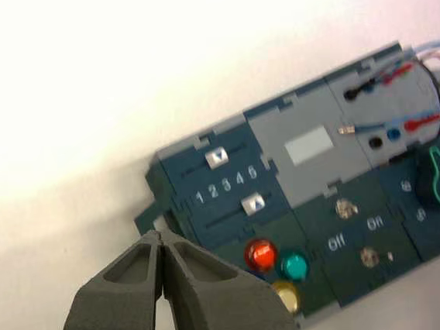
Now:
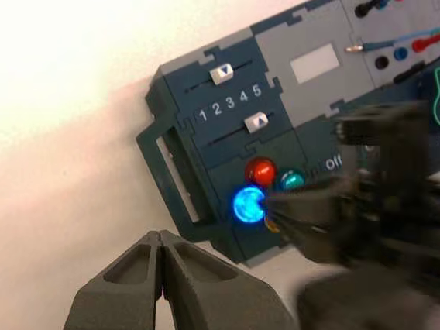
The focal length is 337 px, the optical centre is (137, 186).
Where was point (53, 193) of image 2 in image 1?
[52, 270]
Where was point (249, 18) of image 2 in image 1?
[243, 102]
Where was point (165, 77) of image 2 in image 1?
[161, 162]
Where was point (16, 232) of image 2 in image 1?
[14, 311]
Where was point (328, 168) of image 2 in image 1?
[331, 249]
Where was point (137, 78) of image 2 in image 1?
[137, 157]
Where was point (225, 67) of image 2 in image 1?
[220, 152]
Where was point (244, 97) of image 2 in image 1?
[240, 180]
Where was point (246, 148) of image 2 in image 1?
[245, 229]
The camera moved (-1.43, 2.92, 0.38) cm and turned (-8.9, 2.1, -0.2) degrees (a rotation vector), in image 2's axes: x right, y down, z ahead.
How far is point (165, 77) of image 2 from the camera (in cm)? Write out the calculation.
Match in image 1: (161, 162)
Lens distortion: small
Without the rotation = (161, 162) rotated by (8.9, -2.1, 0.2) degrees = (149, 109)
Parallax in y = 109 - 77 = 32 px
Pixels from centre = 109 - 186 = -77 px
Depth = (focal length × move down - pixels from centre × move ahead) / parallax = (337 × 2.92 - (-77) × 0.38) / 32 = (984.04 - (-29.26)) / 32 = 1013.3 / 32 = 31.7 cm
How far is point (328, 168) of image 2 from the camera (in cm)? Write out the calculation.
Match in image 1: (331, 249)
Lens distortion: small
Without the rotation = (331, 249) rotated by (8.9, -2.1, 0.2) degrees = (312, 196)
Parallax in y = 196 - 168 = 28 px
Pixels from centre = 196 - 186 = 10 px
Depth = (focal length × move down - pixels from centre × move ahead) / parallax = (337 × 2.92 - 10 × 0.38) / 28 = (984.04 - 3.8) / 28 = 980.24 / 28 = 35.0 cm
